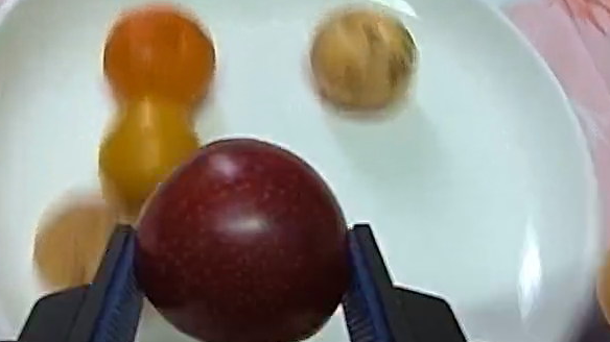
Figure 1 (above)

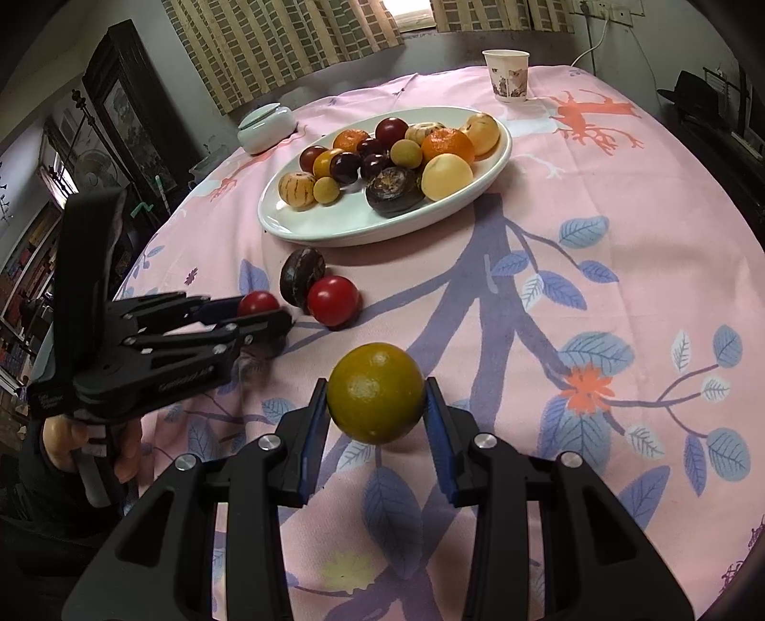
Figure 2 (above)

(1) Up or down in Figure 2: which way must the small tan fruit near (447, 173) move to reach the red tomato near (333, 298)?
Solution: down
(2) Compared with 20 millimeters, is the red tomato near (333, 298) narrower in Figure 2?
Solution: No.
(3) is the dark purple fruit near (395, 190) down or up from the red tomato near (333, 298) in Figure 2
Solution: up
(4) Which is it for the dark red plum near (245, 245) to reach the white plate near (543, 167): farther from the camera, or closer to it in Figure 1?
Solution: farther
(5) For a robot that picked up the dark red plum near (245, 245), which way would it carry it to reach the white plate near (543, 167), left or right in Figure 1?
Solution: right
